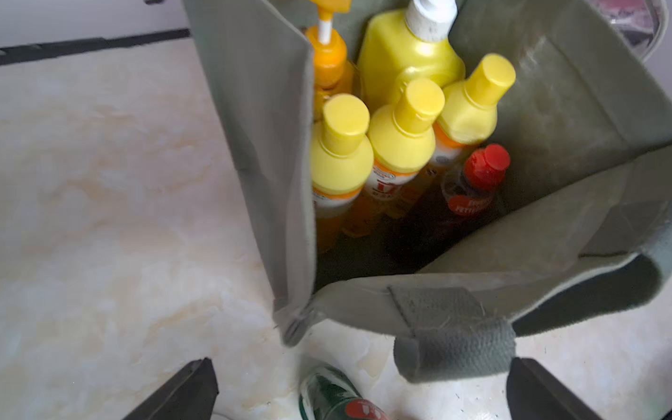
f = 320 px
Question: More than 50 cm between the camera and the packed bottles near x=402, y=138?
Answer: No.

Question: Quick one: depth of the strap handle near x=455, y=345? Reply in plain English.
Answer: Measured from the camera, the strap handle near x=455, y=345 is 12.5 cm away.

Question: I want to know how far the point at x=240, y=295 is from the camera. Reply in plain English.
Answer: The photo places the point at x=240, y=295 at a depth of 36.9 cm.

